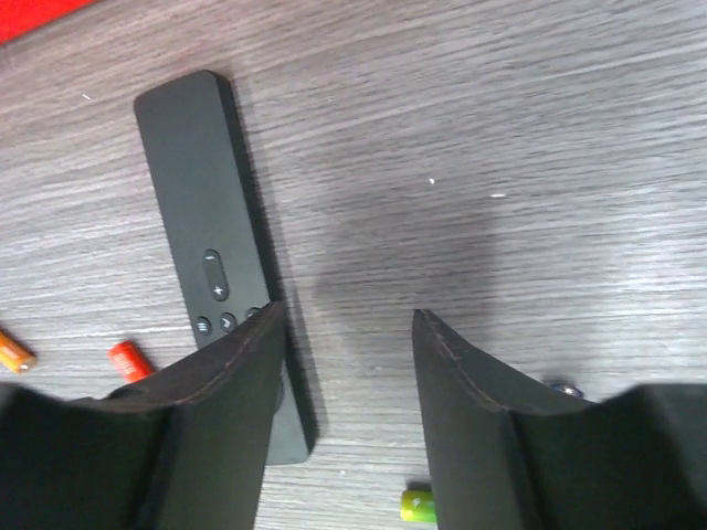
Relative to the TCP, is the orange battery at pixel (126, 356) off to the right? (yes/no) No.
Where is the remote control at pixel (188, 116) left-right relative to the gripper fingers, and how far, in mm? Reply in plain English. Lining my fingers up with the remote control at pixel (188, 116) takes a sideways move of 58 millimeters to the left.
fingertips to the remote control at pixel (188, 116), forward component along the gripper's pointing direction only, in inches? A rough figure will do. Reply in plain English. Along the gripper's pointing direction, the remote control at pixel (188, 116) lies ahead of the fingertips by 2 inches.
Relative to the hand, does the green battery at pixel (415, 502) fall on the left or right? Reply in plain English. To center on the green battery at pixel (415, 502), the arm must translate right.
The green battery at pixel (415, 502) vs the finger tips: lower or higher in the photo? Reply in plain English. In the photo, the green battery at pixel (415, 502) appears lower than the finger tips.
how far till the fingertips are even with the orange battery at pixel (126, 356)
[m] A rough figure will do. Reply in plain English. Depth-wise, along the approach, the orange battery at pixel (126, 356) lies in front of the fingers by 0.01 meters.
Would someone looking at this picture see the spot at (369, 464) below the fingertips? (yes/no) Yes.
